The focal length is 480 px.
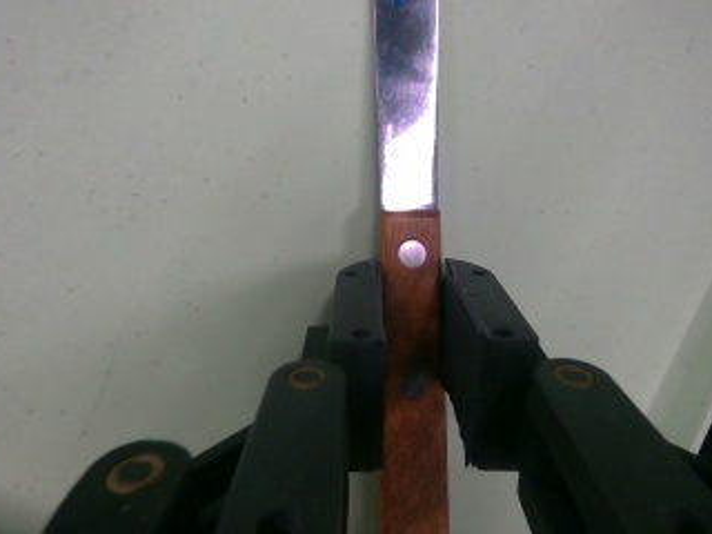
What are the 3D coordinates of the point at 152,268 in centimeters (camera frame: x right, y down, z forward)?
(-4.2, 0.0, 10.2)

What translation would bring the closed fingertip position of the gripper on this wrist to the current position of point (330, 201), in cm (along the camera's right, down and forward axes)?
(-1.9, -2.3, 0.1)

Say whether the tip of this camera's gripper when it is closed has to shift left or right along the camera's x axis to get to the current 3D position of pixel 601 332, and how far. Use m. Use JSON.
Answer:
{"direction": "right", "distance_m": 0.060}

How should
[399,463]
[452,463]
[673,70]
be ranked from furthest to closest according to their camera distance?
[673,70]
[452,463]
[399,463]

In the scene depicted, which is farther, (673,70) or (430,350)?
(673,70)

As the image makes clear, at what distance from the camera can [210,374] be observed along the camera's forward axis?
0.106 metres

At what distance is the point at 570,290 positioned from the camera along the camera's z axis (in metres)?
0.137

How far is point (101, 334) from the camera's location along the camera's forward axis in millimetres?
99

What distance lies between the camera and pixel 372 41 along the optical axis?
0.376 feet

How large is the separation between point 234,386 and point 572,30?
134 mm

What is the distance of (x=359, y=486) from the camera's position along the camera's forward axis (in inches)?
4.24

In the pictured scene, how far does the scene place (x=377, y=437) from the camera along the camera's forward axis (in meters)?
0.072

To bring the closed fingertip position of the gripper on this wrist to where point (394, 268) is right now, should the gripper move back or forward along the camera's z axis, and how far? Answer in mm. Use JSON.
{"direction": "back", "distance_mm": 18}

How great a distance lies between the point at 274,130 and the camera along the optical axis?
0.110m

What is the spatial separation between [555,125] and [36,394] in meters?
0.141

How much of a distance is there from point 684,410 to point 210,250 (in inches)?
5.57

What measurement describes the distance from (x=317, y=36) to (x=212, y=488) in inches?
3.86

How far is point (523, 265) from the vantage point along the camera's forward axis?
0.432ft

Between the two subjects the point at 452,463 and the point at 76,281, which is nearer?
the point at 76,281

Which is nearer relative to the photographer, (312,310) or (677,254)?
(312,310)

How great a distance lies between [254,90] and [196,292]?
4.7 centimetres

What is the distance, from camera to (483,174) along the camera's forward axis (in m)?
0.127

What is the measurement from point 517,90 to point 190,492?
124mm

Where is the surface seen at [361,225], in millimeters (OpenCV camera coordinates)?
(1, -10, 117)

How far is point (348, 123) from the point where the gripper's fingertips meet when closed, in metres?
0.045

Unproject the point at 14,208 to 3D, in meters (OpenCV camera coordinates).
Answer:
(-0.066, -0.011, 0.094)

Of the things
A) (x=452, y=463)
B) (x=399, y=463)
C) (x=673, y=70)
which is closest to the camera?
(x=399, y=463)
